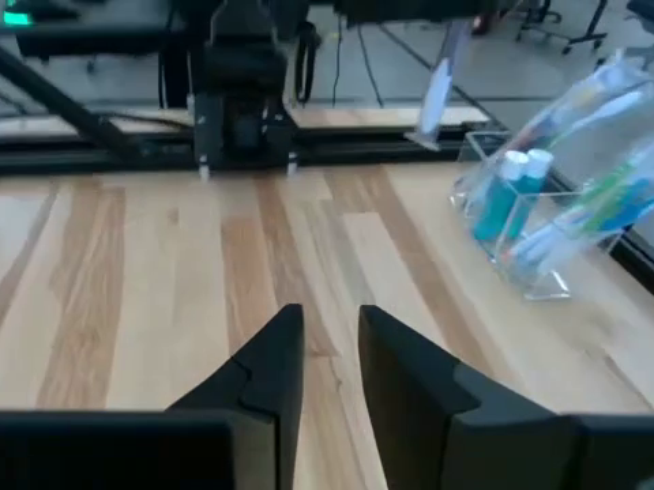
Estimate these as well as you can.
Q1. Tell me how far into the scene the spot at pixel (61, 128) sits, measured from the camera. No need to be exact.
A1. ~559 mm

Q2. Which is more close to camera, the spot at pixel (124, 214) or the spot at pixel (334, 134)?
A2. The spot at pixel (124, 214)

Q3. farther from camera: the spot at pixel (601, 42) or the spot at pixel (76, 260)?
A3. The spot at pixel (601, 42)

